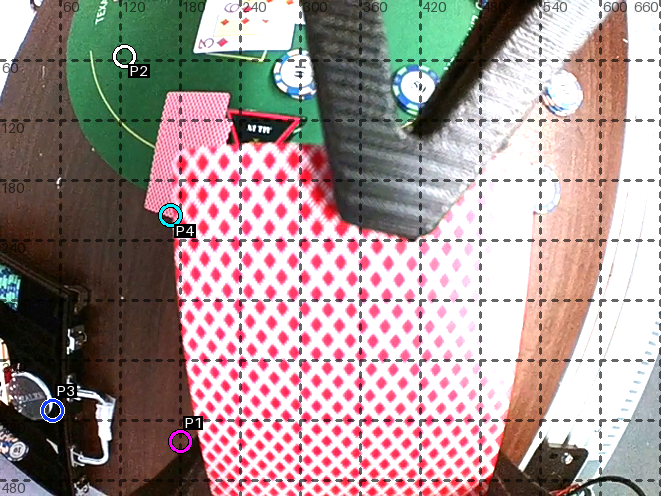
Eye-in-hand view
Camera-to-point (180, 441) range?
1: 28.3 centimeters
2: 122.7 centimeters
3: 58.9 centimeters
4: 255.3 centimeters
1: 28.3 centimeters
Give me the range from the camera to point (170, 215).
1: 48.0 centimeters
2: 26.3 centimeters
2: 26.3 centimeters
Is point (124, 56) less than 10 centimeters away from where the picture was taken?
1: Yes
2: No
2: No
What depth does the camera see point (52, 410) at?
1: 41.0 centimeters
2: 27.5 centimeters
2: 27.5 centimeters
